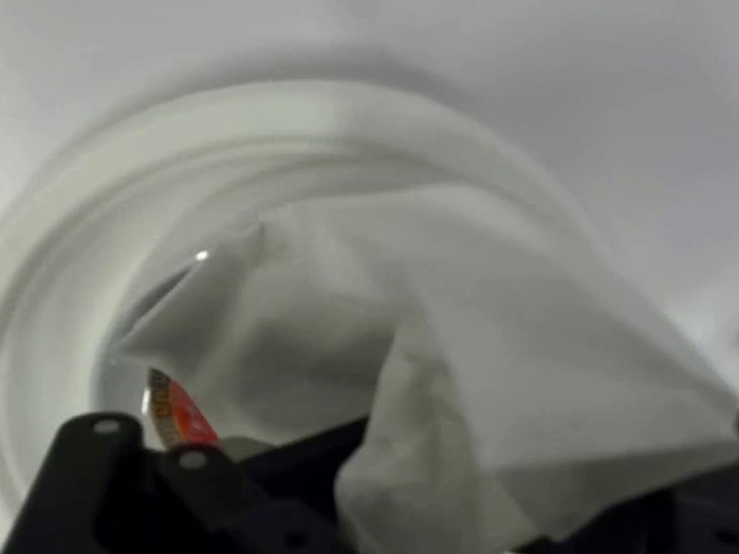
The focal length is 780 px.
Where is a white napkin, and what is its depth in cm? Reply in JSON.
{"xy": [414, 306], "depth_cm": 13.6}
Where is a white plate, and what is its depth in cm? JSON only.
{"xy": [237, 150], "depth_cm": 15.6}
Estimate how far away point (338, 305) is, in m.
0.14
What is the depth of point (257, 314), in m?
0.15
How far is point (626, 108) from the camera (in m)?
0.16
